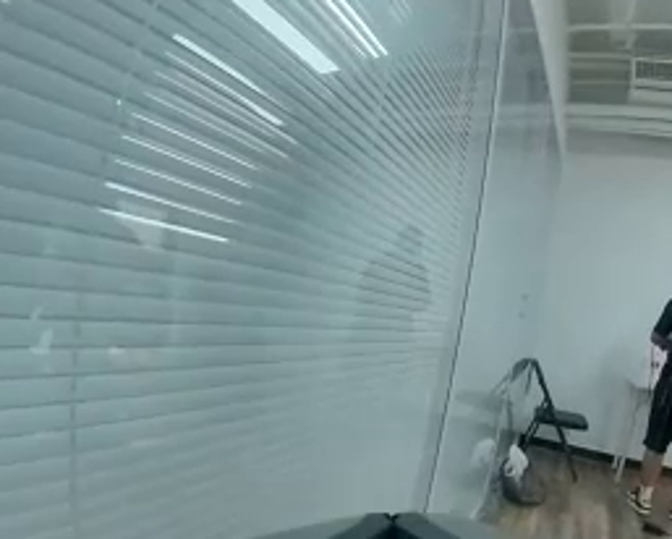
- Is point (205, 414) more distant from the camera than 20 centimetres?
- Yes
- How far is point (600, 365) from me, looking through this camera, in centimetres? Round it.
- 270 centimetres
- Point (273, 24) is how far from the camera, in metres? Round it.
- 0.42 metres
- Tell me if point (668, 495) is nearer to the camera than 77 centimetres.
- No
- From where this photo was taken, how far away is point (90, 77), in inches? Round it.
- 11 inches
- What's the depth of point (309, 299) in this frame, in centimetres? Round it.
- 54 centimetres
